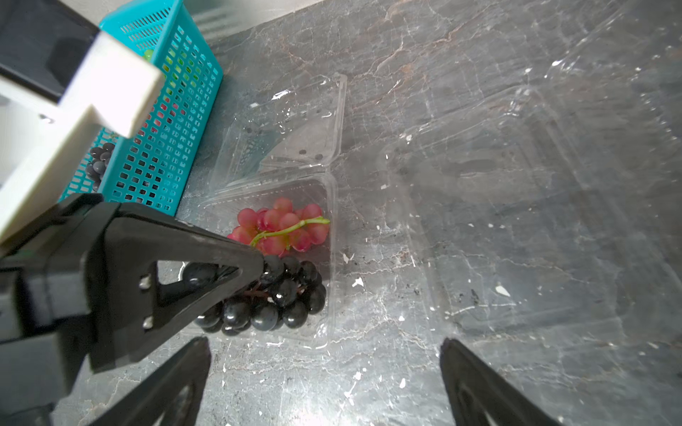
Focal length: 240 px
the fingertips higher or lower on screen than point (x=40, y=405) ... Higher.
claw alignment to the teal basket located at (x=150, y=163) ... 23.2 cm to the left, 0.4 cm up.
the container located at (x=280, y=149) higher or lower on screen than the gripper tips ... Higher.
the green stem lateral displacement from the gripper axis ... 4.9 cm to the left.
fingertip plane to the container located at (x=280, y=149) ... 24.4 cm.
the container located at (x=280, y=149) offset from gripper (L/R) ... 6.4 cm to the left.
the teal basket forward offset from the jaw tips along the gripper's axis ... 23.8 cm.
